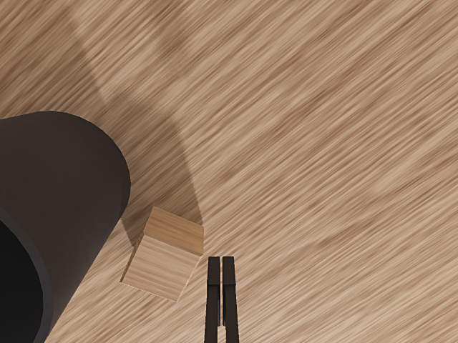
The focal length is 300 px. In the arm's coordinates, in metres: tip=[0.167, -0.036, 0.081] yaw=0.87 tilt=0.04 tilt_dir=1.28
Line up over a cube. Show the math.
Cube: pixel (164, 255)
Where the gripper would land: (217, 227)
Error right in the image ≈ -0.030 m
Error up in the image ≈ 0.003 m
Image right, in the arm's axes = (cos(yaw), sin(yaw)) = (cos(0.87), sin(0.87)) = (0.645, 0.764)
Image up, in the arm's axes = (-sin(yaw), cos(yaw)) = (-0.764, 0.645)
Move = error right × image right + error up × image up = -0.030 × (0.645, 0.764) + 0.003 × (-0.764, 0.645) = (-0.022, -0.021) m
Target = tip + move = (0.167, -0.036) + (-0.022, -0.021) = (0.145, -0.057) m
Length of the move = √((-0.022)² + (-0.021)²) = 0.030 m
Lined up to begin with (within 0.02 m)? 0.030 ≥ 0.02, so no
